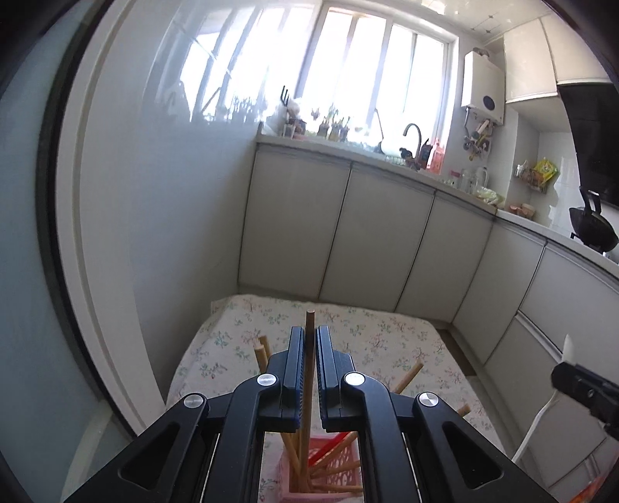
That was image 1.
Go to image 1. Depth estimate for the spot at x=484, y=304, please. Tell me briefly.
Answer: Looks like 97.0 cm.
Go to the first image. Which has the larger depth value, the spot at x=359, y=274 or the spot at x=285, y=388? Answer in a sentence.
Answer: The spot at x=359, y=274 is the farther one.
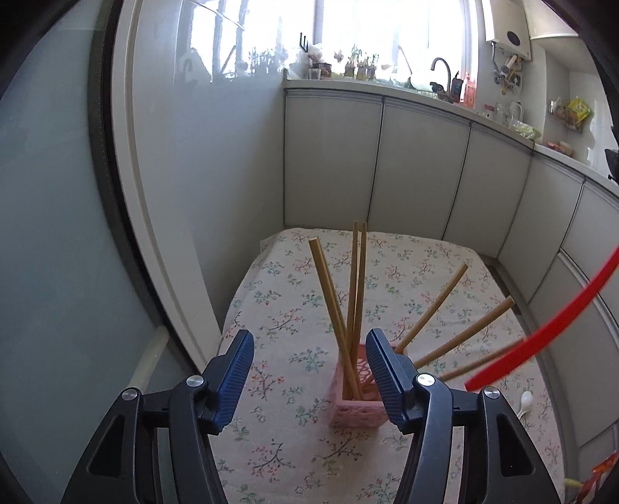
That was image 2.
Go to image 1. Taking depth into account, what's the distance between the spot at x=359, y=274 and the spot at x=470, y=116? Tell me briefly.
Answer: approx 147.3 cm
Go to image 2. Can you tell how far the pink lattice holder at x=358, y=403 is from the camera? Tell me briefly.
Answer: Roughly 19.2 cm from the viewpoint.
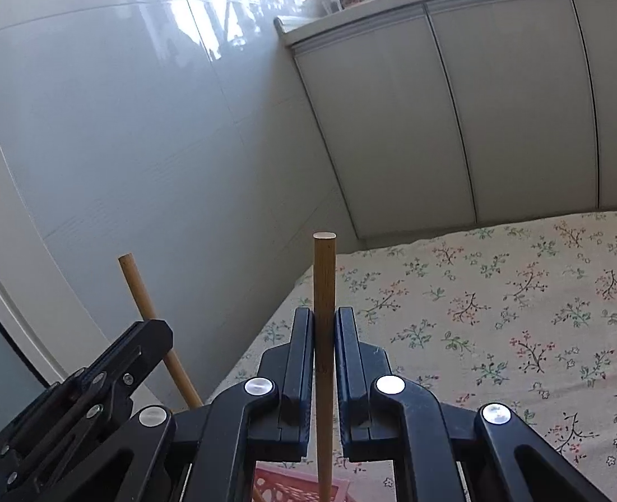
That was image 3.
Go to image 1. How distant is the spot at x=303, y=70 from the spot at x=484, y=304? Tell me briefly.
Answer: Just about 184.2 cm.
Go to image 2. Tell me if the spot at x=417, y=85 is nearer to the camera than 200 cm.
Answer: yep
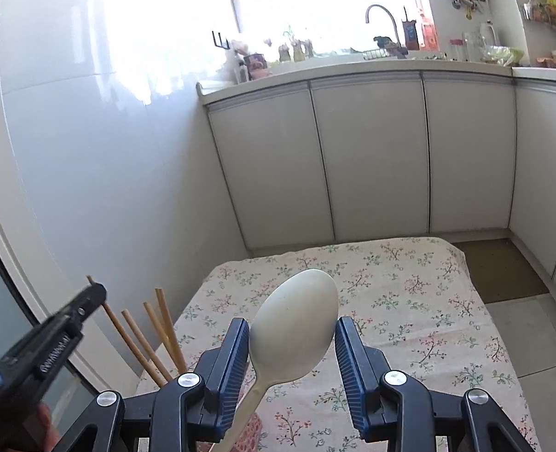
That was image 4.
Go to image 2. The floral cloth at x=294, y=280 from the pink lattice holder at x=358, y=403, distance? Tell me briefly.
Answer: 31.7 cm
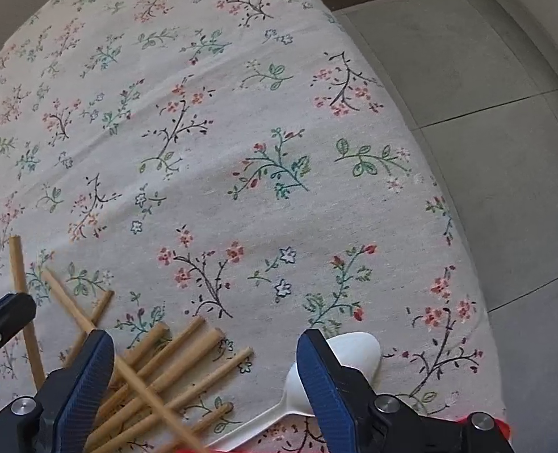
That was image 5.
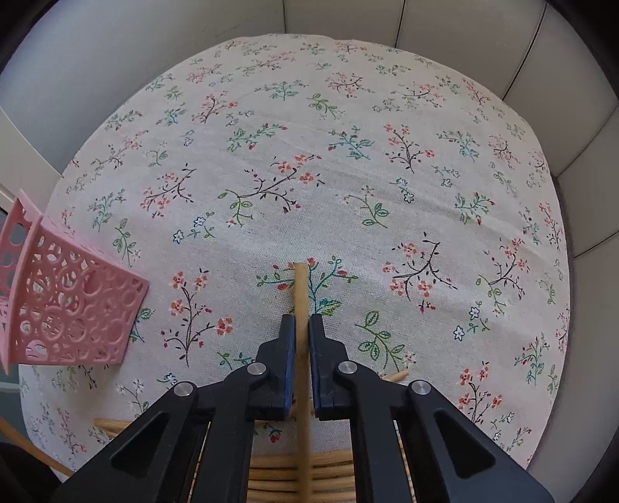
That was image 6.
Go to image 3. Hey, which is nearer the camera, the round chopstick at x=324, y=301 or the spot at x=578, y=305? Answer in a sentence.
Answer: The round chopstick at x=324, y=301 is nearer.
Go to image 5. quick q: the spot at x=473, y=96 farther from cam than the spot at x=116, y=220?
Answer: yep
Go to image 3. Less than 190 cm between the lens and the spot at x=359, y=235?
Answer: yep
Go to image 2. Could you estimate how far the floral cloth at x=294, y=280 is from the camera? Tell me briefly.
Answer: 48.1 cm or so.
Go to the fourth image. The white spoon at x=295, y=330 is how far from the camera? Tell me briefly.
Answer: 10.7 cm, roughly.
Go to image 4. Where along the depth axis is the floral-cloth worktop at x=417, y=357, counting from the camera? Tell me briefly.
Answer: 35.9 cm or so.
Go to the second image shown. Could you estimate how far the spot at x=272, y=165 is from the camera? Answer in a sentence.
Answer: I'd say 84.9 cm.
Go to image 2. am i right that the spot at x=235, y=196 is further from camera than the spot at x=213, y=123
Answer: yep
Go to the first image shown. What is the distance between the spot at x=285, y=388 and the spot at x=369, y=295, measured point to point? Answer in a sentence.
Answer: They're about 110.9 cm apart.
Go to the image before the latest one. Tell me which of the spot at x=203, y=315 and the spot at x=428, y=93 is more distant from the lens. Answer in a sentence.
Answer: The spot at x=428, y=93 lies farther out.
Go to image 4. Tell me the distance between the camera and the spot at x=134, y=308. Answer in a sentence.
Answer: That's 58.9 cm.
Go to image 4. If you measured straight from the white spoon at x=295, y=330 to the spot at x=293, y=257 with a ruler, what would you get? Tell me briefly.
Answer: Estimated: 57.8 cm.
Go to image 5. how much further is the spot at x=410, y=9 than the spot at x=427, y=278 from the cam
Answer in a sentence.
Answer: It's 41.7 cm deeper.
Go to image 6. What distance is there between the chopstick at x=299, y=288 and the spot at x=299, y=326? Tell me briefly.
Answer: About 2.3 cm, straight-line.
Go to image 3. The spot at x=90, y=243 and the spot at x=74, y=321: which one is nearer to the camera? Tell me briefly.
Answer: the spot at x=74, y=321
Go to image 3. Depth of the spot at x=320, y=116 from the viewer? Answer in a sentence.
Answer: The spot at x=320, y=116 sits about 96.3 cm away.
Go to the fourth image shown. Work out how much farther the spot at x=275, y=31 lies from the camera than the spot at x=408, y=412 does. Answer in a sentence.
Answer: I'd say 127.9 cm.
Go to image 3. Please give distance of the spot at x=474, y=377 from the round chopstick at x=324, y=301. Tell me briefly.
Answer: Around 28.5 cm.
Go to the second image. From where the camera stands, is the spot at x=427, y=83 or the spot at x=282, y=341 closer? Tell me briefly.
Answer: Looks like the spot at x=282, y=341.
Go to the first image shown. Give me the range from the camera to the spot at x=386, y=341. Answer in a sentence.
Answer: It's 55.6 cm away.
